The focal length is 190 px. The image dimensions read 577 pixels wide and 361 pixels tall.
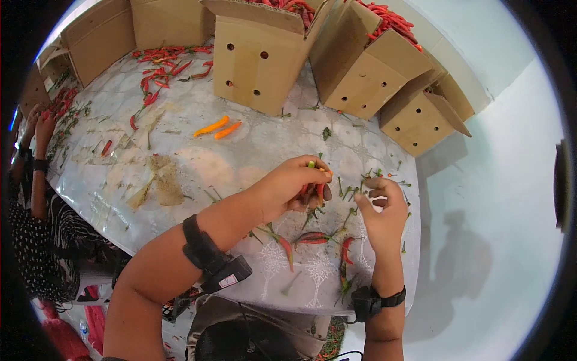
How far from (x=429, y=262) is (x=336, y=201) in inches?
25.67

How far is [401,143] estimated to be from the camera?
47.3 centimetres

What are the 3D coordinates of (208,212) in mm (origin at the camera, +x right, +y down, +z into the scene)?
(-92, 31, 197)

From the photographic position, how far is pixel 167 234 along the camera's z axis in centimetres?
18.2

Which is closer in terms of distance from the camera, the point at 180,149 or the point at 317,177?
the point at 317,177

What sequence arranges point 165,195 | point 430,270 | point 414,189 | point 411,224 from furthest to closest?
point 430,270 → point 414,189 → point 411,224 → point 165,195

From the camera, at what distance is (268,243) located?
0.272 meters

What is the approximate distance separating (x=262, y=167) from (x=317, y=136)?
0.481ft

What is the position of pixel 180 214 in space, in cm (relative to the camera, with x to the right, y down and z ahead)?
(-16.4, 4.3, 24.3)

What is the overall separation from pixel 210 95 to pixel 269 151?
0.190 metres

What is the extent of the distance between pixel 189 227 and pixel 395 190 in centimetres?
28.5

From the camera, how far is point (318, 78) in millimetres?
435

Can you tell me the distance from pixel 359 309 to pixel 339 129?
1.232ft

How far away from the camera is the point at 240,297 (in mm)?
232

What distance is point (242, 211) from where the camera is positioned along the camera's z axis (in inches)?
8.02

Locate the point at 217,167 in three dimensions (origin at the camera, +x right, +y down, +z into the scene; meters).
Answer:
(-0.116, -0.031, 0.288)

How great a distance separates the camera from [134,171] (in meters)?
0.239

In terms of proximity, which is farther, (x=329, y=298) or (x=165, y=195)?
(x=329, y=298)

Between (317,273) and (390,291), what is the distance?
13.0 cm

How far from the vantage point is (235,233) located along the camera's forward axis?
20.7 cm

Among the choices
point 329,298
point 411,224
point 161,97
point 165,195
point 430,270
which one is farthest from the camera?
point 430,270

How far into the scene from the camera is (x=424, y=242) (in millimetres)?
658

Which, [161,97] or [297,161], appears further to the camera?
[161,97]
